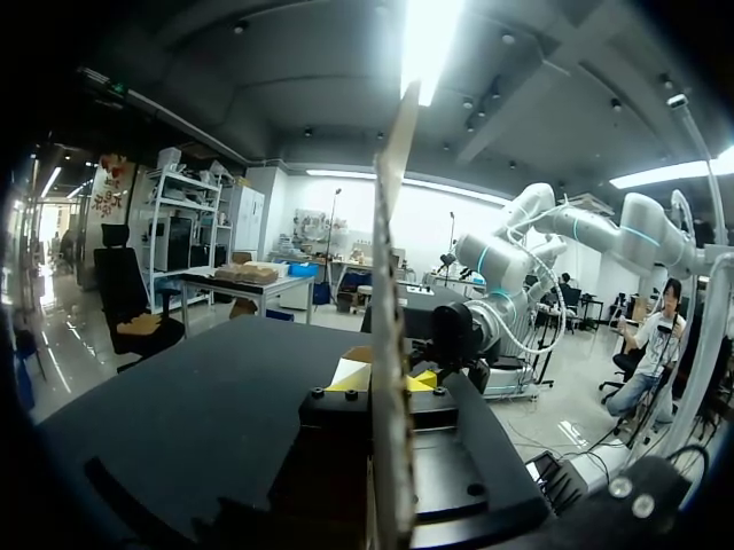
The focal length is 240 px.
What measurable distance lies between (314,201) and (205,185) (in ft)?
8.324

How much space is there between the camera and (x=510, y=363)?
1555mm

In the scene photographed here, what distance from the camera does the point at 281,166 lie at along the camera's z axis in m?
4.123

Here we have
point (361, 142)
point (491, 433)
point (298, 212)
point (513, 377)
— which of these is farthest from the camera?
point (298, 212)

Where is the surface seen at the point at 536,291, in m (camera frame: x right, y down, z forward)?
(1.187, 0.063, 1.532)

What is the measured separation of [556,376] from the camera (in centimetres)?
197.9

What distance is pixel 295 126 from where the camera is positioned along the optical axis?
12.084 feet

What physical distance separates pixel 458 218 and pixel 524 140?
7.301ft

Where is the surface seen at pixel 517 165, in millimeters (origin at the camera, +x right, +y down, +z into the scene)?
(2826, -2383, 3854)

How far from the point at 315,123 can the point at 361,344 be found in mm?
4386

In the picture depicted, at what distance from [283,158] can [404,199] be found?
8.646 feet

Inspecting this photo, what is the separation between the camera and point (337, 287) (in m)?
4.285

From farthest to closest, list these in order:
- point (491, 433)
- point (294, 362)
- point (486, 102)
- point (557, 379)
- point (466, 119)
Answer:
point (466, 119) → point (486, 102) → point (557, 379) → point (294, 362) → point (491, 433)

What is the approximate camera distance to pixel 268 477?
18.9 cm

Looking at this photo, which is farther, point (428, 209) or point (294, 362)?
point (428, 209)

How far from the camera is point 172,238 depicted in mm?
2003

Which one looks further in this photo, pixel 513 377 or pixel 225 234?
pixel 225 234

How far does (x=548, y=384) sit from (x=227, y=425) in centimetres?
262.4

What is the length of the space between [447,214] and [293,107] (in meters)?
3.660

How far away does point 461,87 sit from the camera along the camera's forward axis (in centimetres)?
218.4

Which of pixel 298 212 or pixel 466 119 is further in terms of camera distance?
pixel 298 212

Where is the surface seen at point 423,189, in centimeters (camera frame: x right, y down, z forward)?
(96.5, -197.2, 474.7)

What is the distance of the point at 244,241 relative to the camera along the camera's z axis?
3.612 m
